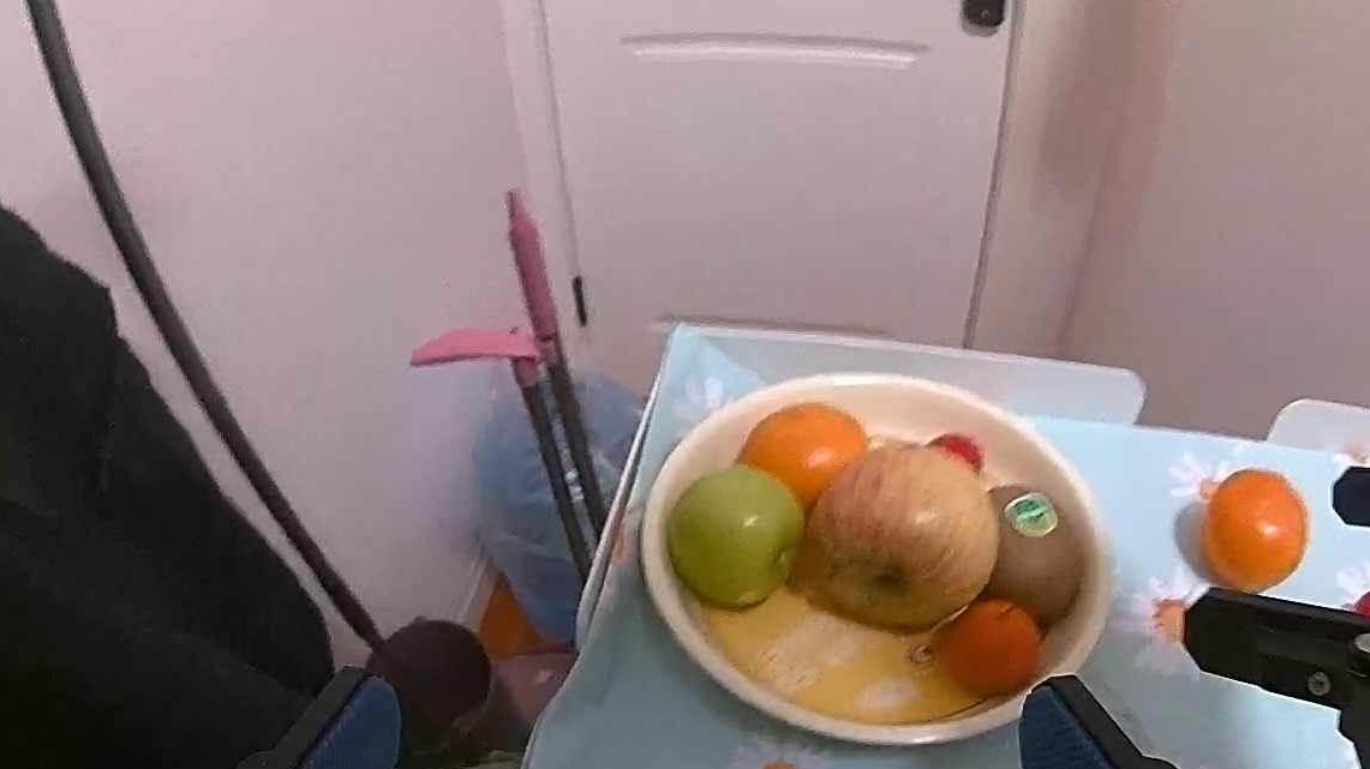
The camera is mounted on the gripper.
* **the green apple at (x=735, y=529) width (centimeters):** 5.1
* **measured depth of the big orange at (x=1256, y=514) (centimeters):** 28.0
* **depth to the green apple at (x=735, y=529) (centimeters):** 28.0
